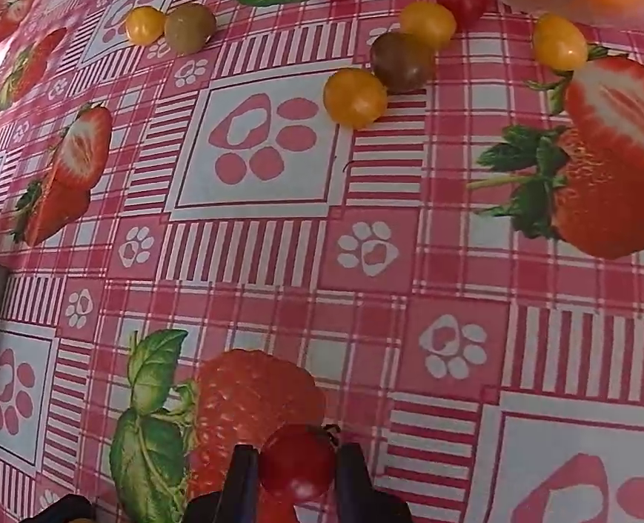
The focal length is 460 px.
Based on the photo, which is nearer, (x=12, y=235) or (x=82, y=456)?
(x=82, y=456)

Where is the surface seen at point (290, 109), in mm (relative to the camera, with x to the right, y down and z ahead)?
(-12, -61, 175)

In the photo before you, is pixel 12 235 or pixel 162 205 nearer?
pixel 162 205

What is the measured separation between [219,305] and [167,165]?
7.4 cm

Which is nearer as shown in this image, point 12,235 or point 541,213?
point 541,213

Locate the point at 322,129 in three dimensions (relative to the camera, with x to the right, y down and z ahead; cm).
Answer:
(0.1, -5.0, 16.6)

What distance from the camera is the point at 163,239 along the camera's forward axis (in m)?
0.176

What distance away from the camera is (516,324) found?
0.120 metres

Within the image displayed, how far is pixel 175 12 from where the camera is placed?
0.643 feet

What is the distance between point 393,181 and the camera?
0.149m

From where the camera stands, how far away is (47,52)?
298 mm

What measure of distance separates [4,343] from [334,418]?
7.38 inches

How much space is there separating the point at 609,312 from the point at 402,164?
0.080 meters

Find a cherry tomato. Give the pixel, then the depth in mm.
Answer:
(299, 462), 109 mm

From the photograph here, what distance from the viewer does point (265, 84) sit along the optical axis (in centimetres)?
18.5

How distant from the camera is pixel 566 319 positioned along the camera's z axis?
0.116 metres

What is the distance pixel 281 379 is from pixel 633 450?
0.109m

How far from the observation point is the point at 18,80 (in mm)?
306
